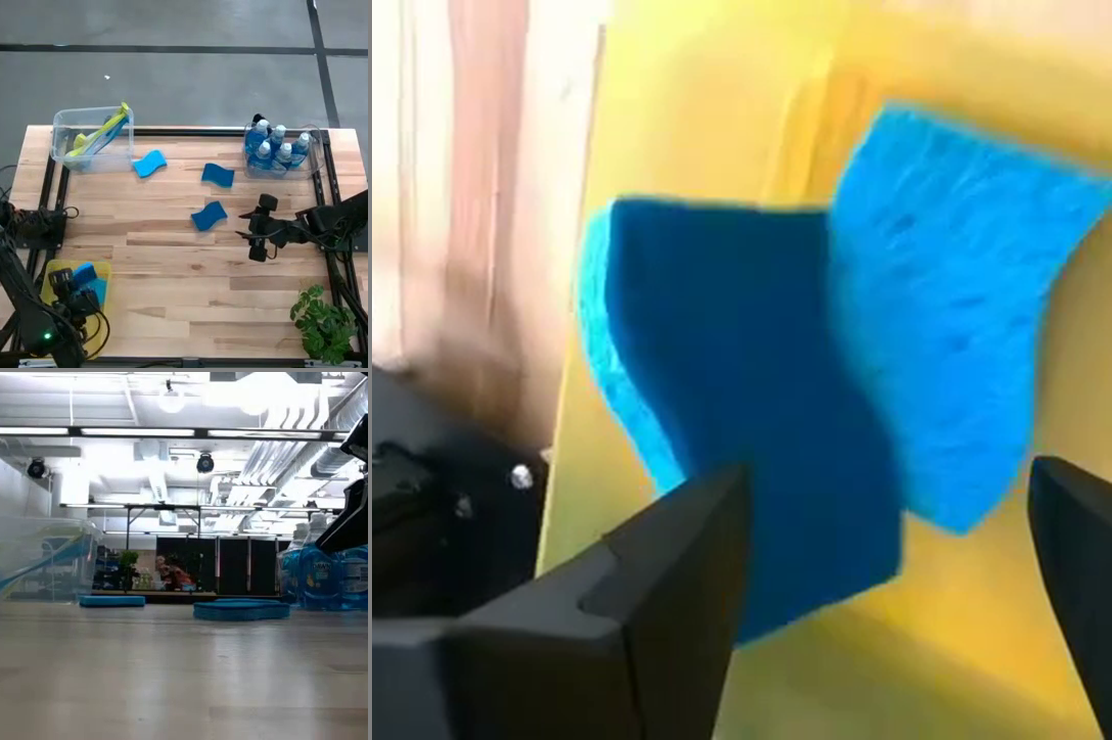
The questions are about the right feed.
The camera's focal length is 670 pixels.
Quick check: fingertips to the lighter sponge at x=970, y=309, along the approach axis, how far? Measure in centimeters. It's 5.3 centimeters.
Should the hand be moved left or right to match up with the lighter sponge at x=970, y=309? Right, no doubt.
